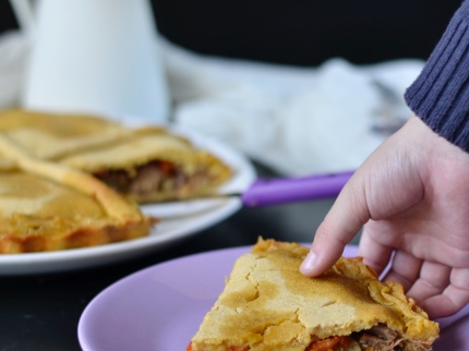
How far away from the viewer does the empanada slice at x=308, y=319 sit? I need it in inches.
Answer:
23.4 inches
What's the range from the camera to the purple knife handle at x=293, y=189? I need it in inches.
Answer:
30.5 inches
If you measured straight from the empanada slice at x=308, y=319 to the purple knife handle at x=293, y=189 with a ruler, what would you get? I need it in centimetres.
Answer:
19.4 centimetres
